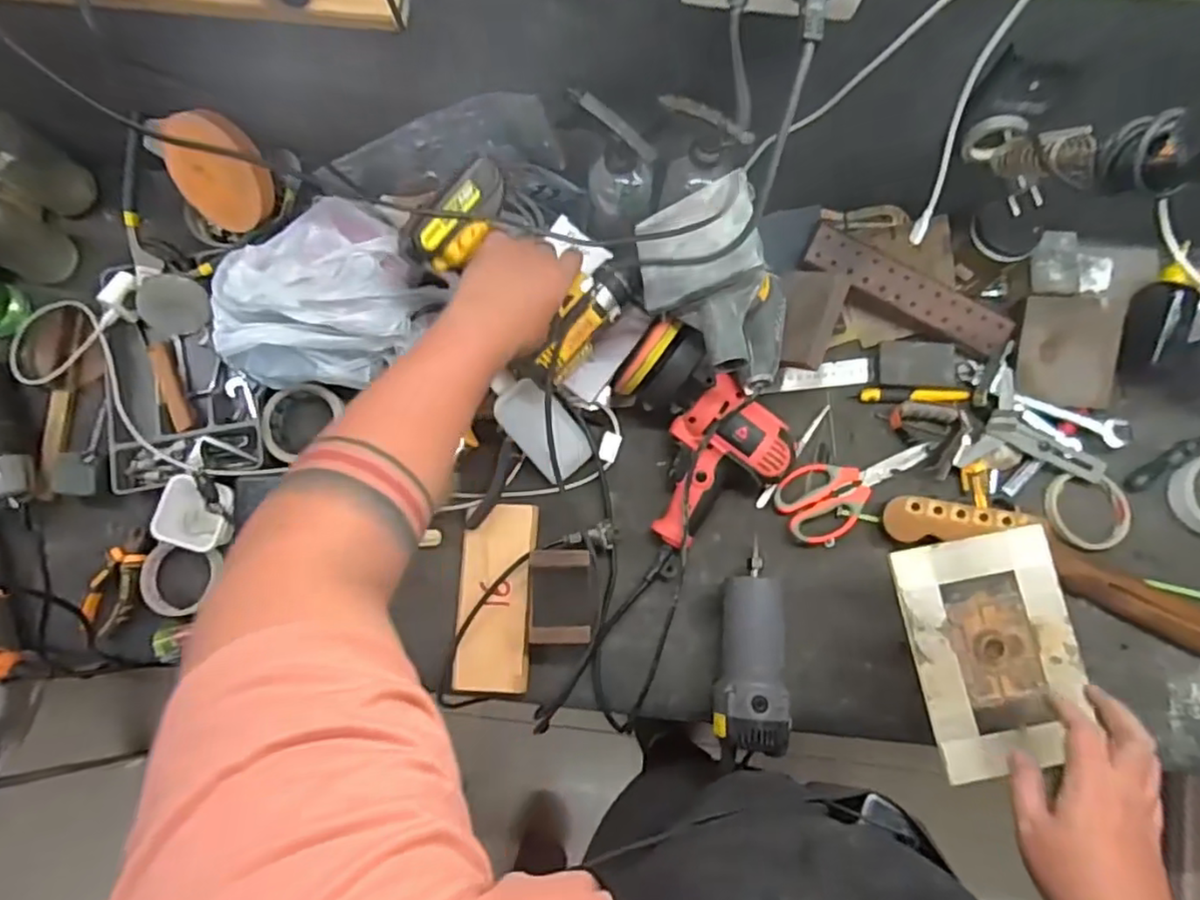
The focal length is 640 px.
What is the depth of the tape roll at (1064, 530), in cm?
71.3
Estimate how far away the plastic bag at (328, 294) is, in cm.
69.1
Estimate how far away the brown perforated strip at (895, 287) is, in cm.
71.9
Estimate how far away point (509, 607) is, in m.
0.691
